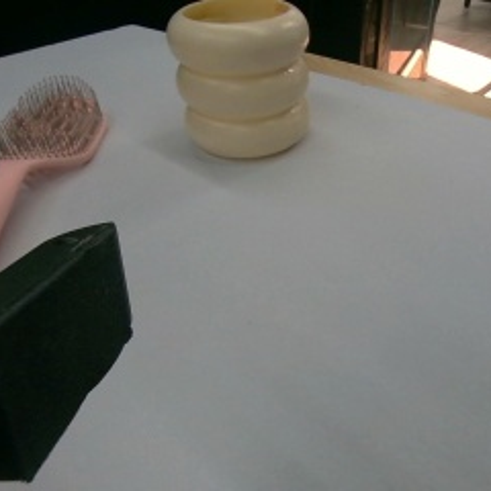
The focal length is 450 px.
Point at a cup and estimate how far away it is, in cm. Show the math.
Pixel: (238, 76)
Endpoints: (176, 79), (307, 79)
Span in pixels = 307 − 176 = 131 px
Physical span ≈ 9.7 cm
Depth = focal length × physical span ÷ span in pixels = 450 × 9.7 ÷ 131 = 33.3 cm
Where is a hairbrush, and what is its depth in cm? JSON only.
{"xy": [15, 172], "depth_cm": 29.9}
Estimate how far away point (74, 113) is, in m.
0.387
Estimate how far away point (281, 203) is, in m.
0.308
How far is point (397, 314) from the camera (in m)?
0.232
